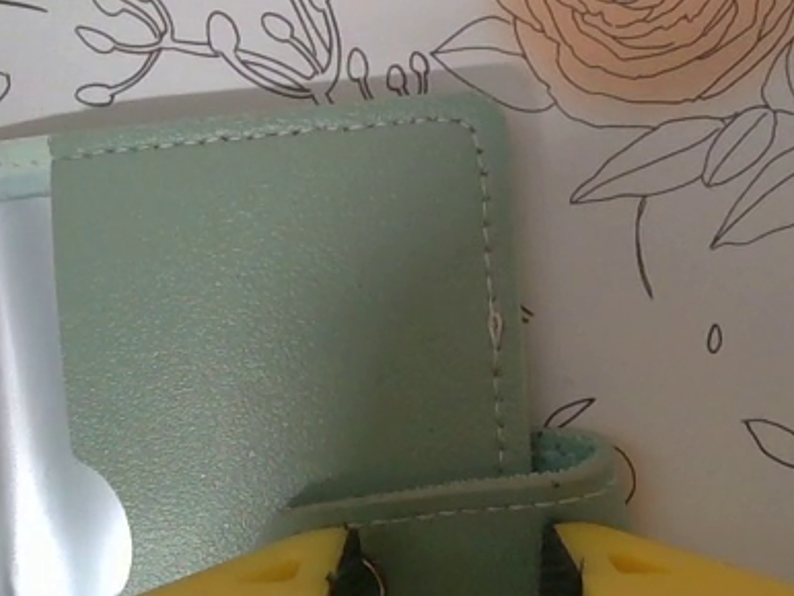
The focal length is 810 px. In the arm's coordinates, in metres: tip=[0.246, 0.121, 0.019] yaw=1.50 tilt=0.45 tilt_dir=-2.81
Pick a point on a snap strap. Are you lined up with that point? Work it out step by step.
Snap strap: pixel (459, 502)
Going straight down, the gripper lands at: (457, 557)
Offset right in the image ≈ 0.001 m
Offset up in the image ≈ 0.006 m
Image right, in the arm's axes = (cos(yaw), sin(yaw)) = (cos(1.50), sin(1.50)) = (0.071, 0.997)
Image up, in the arm's axes = (-sin(yaw), cos(yaw)) = (-0.997, 0.071)
Move = offset right × image right + offset up × image up = 0.001 × (0.071, 0.997) + 0.006 × (-0.997, 0.071) = (-0.006, 0.001) m
Goal = tip + move = (0.246, 0.121) + (-0.006, 0.001) = (0.240, 0.122) m
Length of the move = √((-0.006)² + 0.001²) = 0.006 m
Lined up (within 0.02 m)? 0.006 < 0.02, so yes
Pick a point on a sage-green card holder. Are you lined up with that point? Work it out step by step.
Sage-green card holder: pixel (276, 321)
Going straight down, the gripper lands at: (457, 557)
Offset right in the image ≈ -0.023 m
Offset up in the image ≈ 0.027 m
Image right, in the arm's axes = (cos(yaw), sin(yaw)) = (cos(1.50), sin(1.50)) = (0.071, 0.997)
Image up, in the arm's axes = (-sin(yaw), cos(yaw)) = (-0.997, 0.071)
Move = offset right × image right + offset up × image up = -0.023 × (0.071, 0.997) + 0.027 × (-0.997, 0.071) = (-0.029, -0.021) m
Goal = tip + move = (0.246, 0.121) + (-0.029, -0.021) = (0.217, 0.100) m
Length of the move = √((-0.029)² + (-0.021)²) = 0.036 m
Lined up (within 0.02 m)? 0.036 ≥ 0.02, so no
